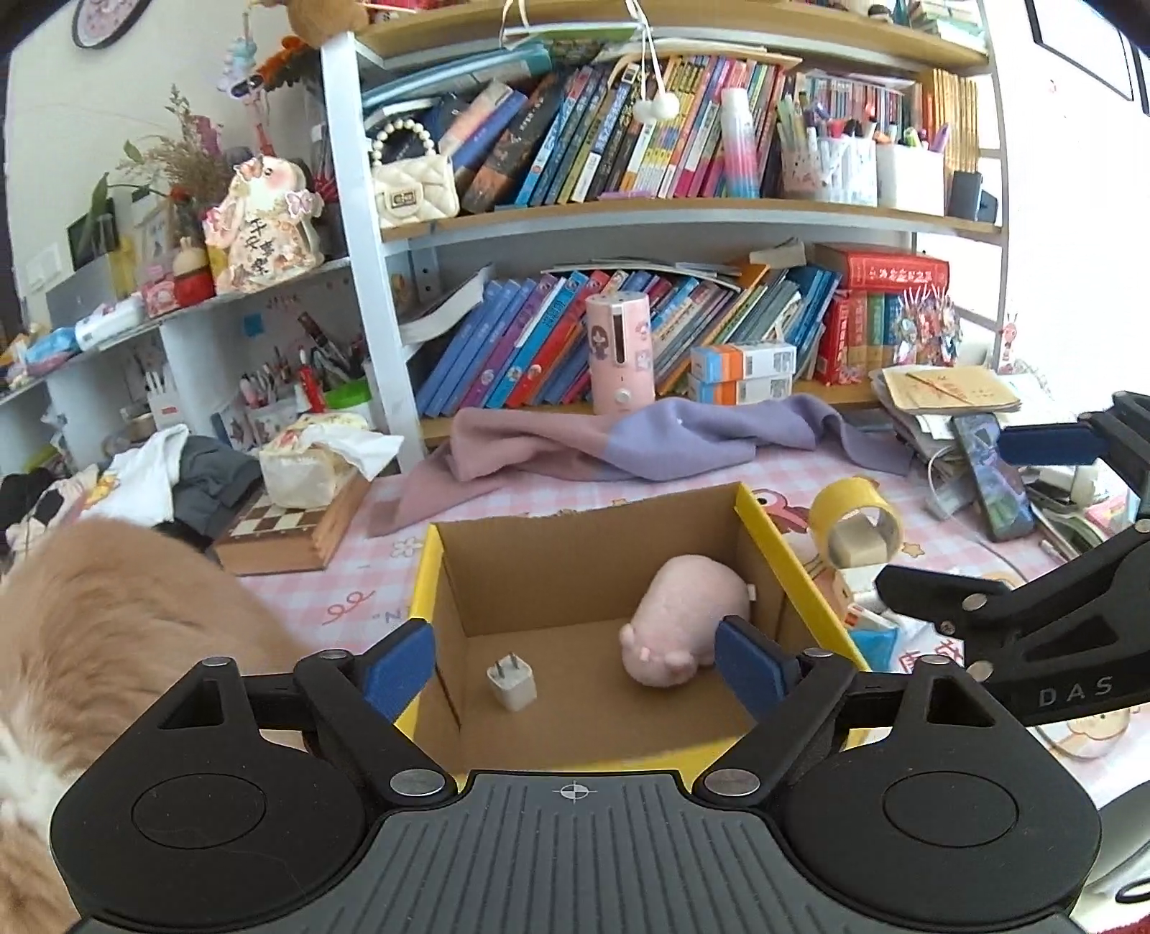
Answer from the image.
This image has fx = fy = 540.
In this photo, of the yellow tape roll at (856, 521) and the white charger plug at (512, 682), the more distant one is the yellow tape roll.
